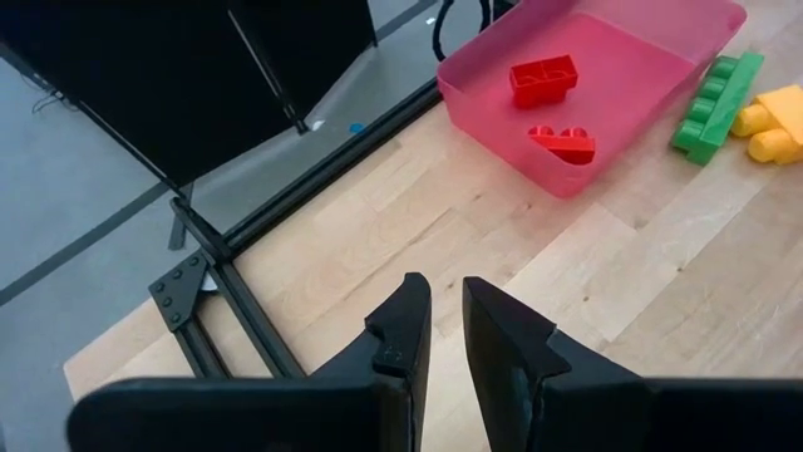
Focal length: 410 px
- If the red block at [545, 77] were moved slightly leftward in the frame, would it get farther from the green block at [700, 136] in the image?
- yes
- Seen from the reverse side of a transparent slide of this photo, which side of the red block at [545, 77] is the green block at [700, 136] on: right or left?
- left
